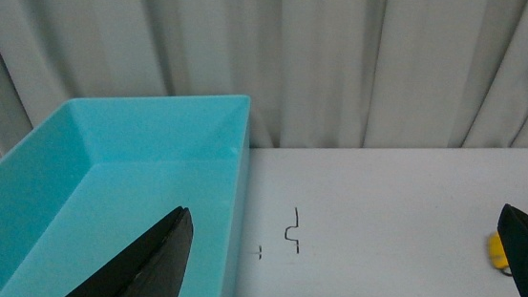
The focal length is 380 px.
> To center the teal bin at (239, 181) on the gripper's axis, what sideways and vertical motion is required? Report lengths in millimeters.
left: 75 millimeters; down: 168 millimeters
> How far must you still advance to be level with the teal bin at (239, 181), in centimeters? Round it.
about 23 centimeters
